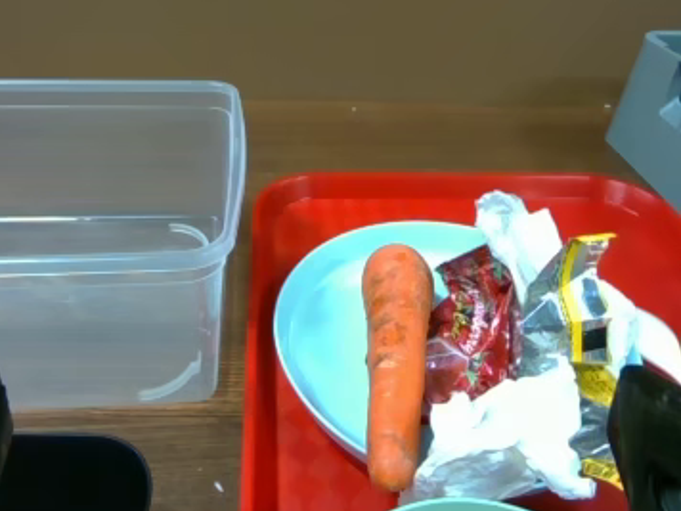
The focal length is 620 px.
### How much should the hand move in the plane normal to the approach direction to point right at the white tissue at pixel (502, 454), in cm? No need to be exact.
Move 7 cm to the right and 12 cm down.

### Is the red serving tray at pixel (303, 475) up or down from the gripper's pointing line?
Go down.

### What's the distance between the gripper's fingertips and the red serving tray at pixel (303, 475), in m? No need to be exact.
0.20 m, roughly.

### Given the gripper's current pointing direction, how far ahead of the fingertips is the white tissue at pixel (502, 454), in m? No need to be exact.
That'd be 0.09 m.

